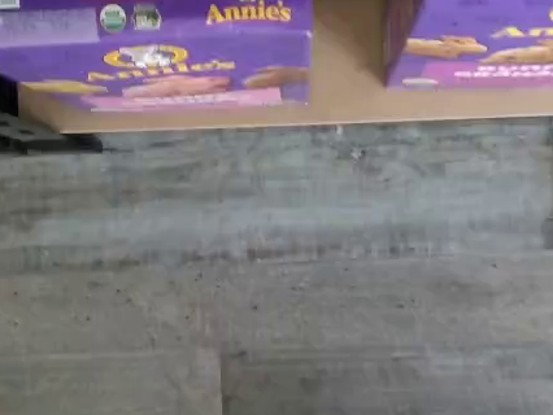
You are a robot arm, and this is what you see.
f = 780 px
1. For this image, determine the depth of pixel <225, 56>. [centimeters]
Roughly 32.9 cm
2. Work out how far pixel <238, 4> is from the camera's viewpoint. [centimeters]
Roughly 28.6 cm
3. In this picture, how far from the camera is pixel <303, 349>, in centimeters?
Roughly 54.9 cm
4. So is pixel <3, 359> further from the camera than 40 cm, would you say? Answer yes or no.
Yes
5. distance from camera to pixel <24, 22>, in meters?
Roughly 0.290 m
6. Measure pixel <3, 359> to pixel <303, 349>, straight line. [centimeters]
Roughly 21.3 cm
